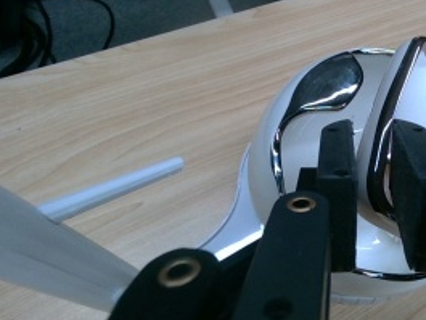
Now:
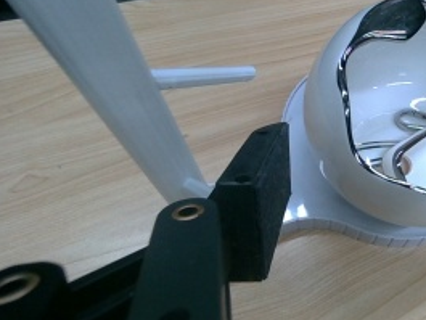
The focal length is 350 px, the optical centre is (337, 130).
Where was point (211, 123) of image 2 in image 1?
[166, 186]
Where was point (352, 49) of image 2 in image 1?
[282, 128]
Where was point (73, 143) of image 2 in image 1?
hidden
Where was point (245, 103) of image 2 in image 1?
[201, 160]
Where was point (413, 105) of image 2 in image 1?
hidden
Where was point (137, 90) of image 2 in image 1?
[19, 242]
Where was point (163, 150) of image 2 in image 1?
[75, 278]
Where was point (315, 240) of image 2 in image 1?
hidden
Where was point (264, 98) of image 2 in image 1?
[221, 153]
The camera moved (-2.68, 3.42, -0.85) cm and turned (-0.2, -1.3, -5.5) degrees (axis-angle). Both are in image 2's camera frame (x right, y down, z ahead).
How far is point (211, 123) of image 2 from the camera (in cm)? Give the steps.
In image 1: (166, 186)
Lens distortion: small
With the camera's turn undone = (166, 186) rotated by (0.2, 1.3, 5.5) degrees = (171, 168)
Disparity in y = 168 - 123 = 45 px
Pixels from centre = 168 - 130 = 38 px
Depth = (focal length * move down - pixels from centre * move ahead) / disparity = (350 * 3.42 - 38 * (-0.85)) / 45 = (1197 - (-32.3)) / 45 = 1229.3 / 45 = 27.3 cm
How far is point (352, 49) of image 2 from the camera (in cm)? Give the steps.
In image 1: (282, 128)
Lens distortion: small
With the camera's turn undone = (282, 128) rotated by (0.2, 1.3, 5.5) degrees = (291, 122)
Disparity in y = 122 - 49 = 73 px
Pixels from centre = 122 - 130 = -8 px
Depth = (focal length * move down - pixels from centre * move ahead) / disparity = (350 * 3.42 - (-8) * (-0.85)) / 73 = (1197 - 6.8) / 73 = 1190.2 / 73 = 16.3 cm
